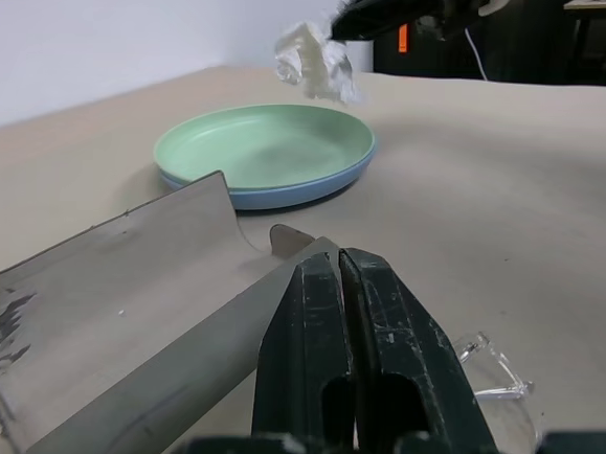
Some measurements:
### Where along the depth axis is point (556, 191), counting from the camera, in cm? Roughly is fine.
I'd estimate 30 cm.

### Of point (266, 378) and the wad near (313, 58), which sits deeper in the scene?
Looks like the wad near (313, 58).

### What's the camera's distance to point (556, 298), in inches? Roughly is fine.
I'd say 8 in.

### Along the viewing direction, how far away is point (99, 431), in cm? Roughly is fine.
About 13 cm from the camera.

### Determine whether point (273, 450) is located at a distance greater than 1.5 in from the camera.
Yes.

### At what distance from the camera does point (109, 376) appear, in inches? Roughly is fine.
About 7 in.

